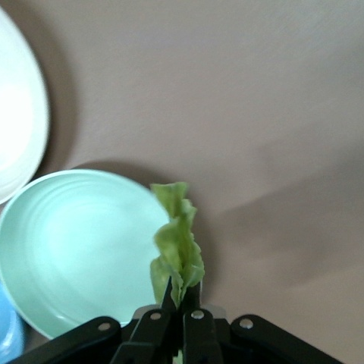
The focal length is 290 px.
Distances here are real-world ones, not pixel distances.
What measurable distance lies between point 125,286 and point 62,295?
74 millimetres

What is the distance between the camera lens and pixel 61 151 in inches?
10.79

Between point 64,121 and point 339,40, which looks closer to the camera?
point 339,40

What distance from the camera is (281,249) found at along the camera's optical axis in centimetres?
26.1

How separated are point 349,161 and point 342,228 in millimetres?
60

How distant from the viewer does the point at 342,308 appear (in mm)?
267

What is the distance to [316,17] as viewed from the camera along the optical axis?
20.7 centimetres

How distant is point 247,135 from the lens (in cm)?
23.9

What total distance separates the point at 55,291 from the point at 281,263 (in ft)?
0.784

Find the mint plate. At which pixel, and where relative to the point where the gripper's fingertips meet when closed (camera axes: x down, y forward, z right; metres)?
[73,250], offset (0.010, 0.143, -0.112)

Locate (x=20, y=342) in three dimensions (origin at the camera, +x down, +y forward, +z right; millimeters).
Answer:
(185, 349, -186)

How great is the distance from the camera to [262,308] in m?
0.282

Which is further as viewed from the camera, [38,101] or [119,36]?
[38,101]

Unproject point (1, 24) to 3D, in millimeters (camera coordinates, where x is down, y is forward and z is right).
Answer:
(-130, 252, -148)

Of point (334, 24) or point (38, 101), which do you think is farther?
point (38, 101)

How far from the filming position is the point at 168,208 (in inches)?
6.01

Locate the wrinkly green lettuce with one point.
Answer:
[178,249]

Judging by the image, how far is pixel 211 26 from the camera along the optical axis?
0.222 m

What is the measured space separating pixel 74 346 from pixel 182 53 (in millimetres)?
207
